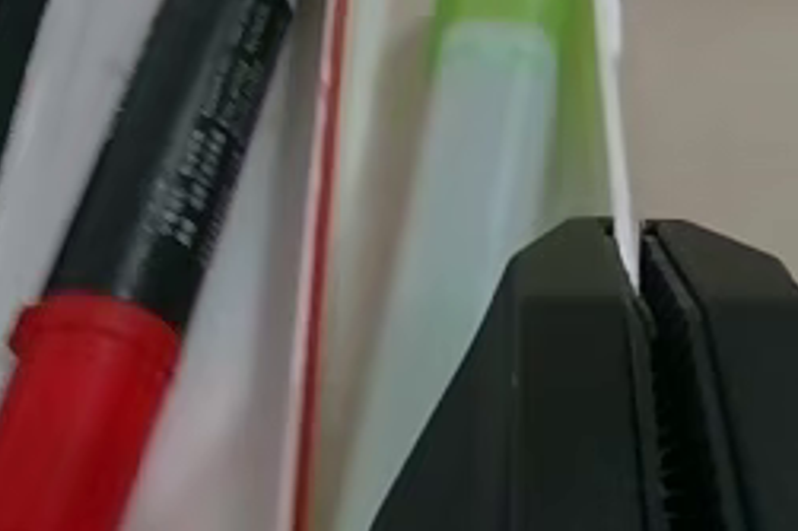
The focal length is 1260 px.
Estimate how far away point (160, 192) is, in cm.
15.5
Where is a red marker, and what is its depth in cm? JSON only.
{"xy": [103, 335], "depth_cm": 14.3}
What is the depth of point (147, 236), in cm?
15.2
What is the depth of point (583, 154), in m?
0.167
